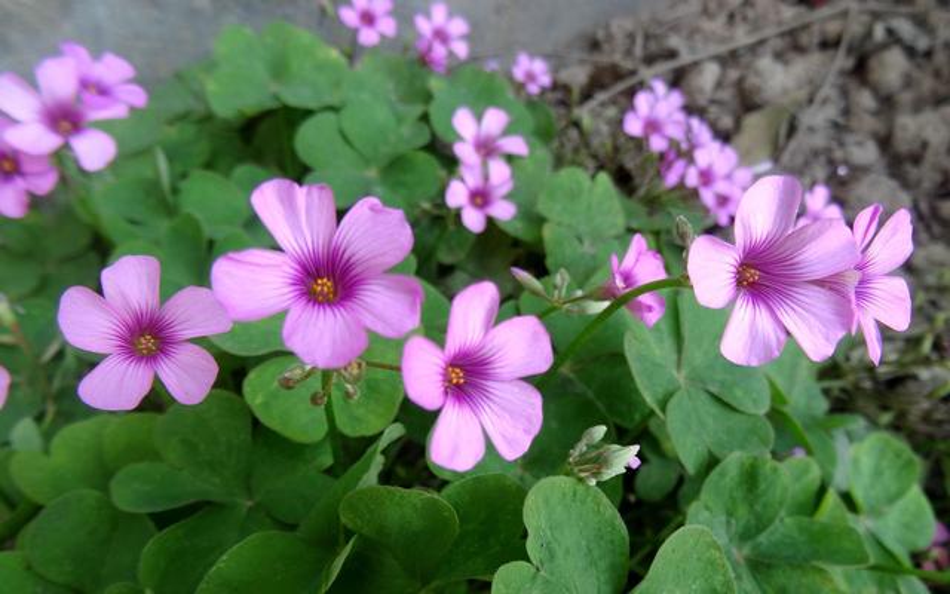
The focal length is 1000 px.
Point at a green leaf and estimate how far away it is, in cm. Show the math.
Position in the image: (809, 544)
Edges: (751, 542), (863, 545)
Span in pixels = √((863 - 751)² + (545 - 542)²) = 112 px
True span ≈ 1.3 cm
Distance = focal length × true span / span in pixels = 1000 × 1.3 / 112 = 11.6 cm
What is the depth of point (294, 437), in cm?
11.2
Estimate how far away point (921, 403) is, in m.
0.162
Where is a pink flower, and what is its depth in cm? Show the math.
Position in the image: (322, 273)
Edges: (220, 257), (420, 303)
Span in pixels = √((420 - 220)² + (303 - 257)²) = 205 px
True span ≈ 1.8 cm
Distance = focal length × true span / span in pixels = 1000 × 1.8 / 205 = 8.8 cm
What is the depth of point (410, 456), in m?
0.137
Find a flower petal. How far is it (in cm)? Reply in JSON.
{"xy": [814, 251], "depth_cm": 9.3}
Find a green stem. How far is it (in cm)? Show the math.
Position in the image: (606, 317)
Edges: (539, 382), (685, 278)
Span in pixels = √((685 - 539)² + (382 - 278)²) = 179 px
True span ≈ 1.9 cm
Distance = focal length × true span / span in pixels = 1000 × 1.9 / 179 = 10.6 cm
